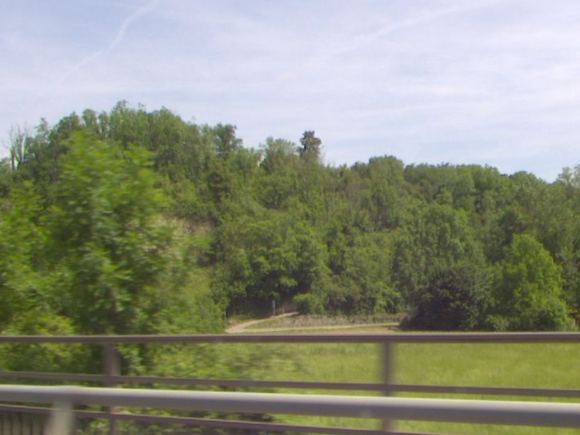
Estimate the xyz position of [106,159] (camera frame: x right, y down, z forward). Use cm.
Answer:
(-261, -76, 1206)

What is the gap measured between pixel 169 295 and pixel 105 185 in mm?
1934

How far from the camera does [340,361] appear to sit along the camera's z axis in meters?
60.4

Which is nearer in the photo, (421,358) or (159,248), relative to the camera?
(159,248)

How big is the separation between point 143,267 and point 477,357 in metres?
56.4

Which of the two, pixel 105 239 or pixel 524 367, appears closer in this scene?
pixel 105 239

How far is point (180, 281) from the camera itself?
12513 mm

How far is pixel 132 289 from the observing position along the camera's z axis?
12308 millimetres

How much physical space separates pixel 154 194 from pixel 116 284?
1.51m

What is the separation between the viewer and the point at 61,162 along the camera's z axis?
40.2 feet

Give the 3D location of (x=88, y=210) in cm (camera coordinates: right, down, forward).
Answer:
(-271, -7, 1140)

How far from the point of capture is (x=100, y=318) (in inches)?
463

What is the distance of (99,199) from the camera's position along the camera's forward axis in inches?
450

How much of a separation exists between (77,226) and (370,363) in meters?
49.1

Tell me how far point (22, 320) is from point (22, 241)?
1.26m

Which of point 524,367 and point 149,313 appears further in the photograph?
point 524,367

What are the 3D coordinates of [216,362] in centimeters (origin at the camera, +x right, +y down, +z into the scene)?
(-97, 185, 1075)

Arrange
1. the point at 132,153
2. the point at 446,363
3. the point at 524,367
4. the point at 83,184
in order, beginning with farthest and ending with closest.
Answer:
1. the point at 446,363
2. the point at 524,367
3. the point at 132,153
4. the point at 83,184

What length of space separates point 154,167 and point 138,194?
0.67 m

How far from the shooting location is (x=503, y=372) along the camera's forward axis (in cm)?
5193

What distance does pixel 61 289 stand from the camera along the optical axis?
44.8 feet

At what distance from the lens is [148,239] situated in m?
11.9

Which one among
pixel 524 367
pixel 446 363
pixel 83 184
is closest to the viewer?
pixel 83 184
